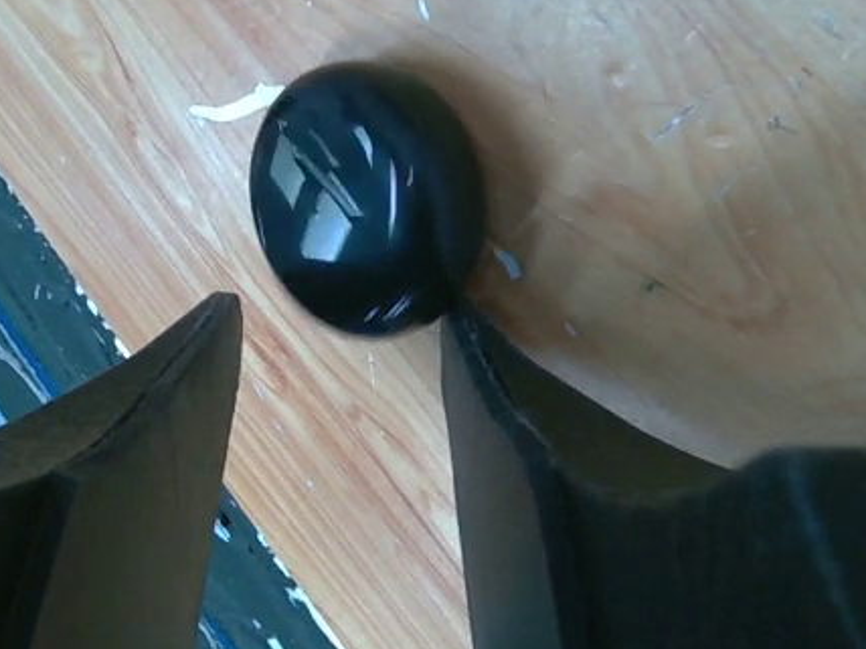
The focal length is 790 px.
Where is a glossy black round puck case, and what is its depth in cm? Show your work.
Position in the image: (365, 195)
Endpoints: (340, 63), (394, 334)
Size in pixels = √((394 − 340)² + (334 − 63)²) = 276 px
True size ≈ 4.7 cm
Distance from the camera = focal length × true size / size in pixels = 790 × 4.7 / 276 = 13.5 cm
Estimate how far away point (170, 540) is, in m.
0.100
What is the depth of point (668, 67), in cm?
11.0
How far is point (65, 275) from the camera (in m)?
0.257
